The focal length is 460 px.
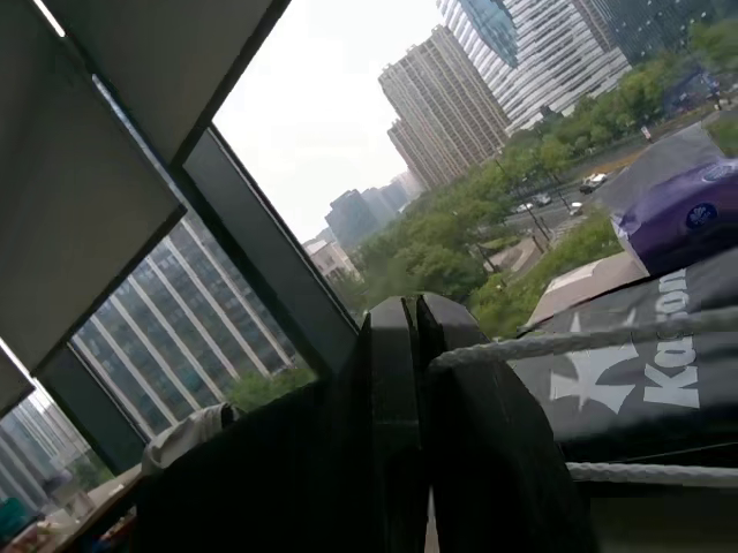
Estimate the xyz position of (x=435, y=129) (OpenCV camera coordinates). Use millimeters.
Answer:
(154, -353, 1064)

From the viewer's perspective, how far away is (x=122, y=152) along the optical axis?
50.65 inches

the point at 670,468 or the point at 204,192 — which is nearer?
the point at 670,468

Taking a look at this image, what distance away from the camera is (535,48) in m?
0.910

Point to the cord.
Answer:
[578, 342]

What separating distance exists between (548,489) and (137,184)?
1.453 meters

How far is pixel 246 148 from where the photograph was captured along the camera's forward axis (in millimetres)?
1305

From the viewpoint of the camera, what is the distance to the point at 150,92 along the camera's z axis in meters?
1.245

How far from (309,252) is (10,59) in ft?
3.439

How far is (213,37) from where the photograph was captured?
3.624 ft

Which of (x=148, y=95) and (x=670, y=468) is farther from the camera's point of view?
(x=148, y=95)

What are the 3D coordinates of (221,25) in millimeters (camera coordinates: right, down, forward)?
(-357, -616, 1084)

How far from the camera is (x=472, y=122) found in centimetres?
102.4

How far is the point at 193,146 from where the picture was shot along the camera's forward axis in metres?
1.319

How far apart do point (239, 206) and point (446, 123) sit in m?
0.726

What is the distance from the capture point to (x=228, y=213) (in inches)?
57.81

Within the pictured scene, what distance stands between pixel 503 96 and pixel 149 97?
37.55 inches

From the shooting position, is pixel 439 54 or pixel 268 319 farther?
pixel 268 319
